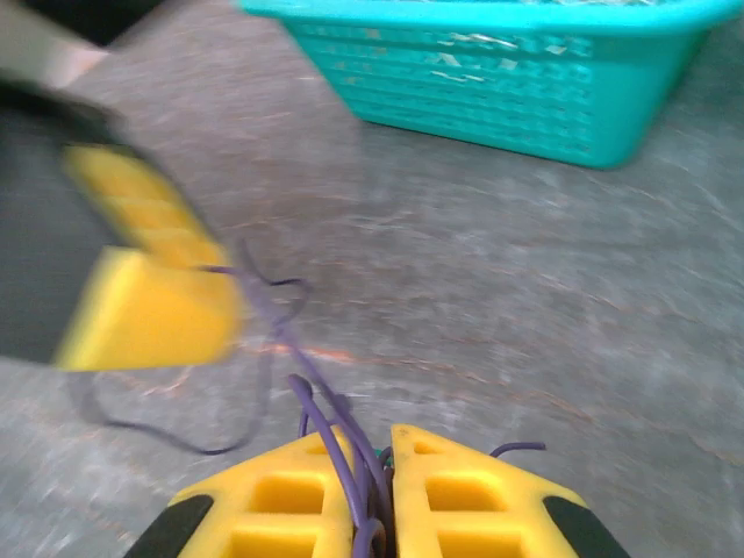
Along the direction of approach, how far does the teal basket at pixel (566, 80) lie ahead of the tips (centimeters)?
Along where the gripper points, the separation between its tips and the teal basket at pixel (566, 80) is 14.6 cm.

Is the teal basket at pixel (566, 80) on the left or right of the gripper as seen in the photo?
In the photo, the teal basket at pixel (566, 80) is found to the right of the gripper.

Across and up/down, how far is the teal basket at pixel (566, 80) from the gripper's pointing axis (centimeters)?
The alignment correction needed for the teal basket at pixel (566, 80) in the gripper frame is 8.3 cm to the right and 6.3 cm up.

